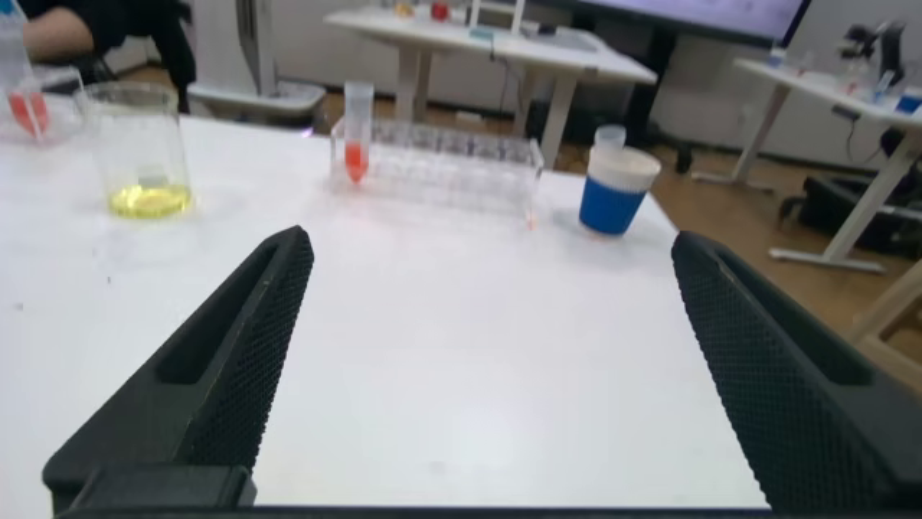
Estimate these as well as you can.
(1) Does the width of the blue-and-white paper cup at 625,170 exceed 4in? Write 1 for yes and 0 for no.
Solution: 0
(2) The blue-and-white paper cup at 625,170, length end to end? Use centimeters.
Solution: 9.9cm
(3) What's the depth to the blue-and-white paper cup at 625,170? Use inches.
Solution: 19.7in
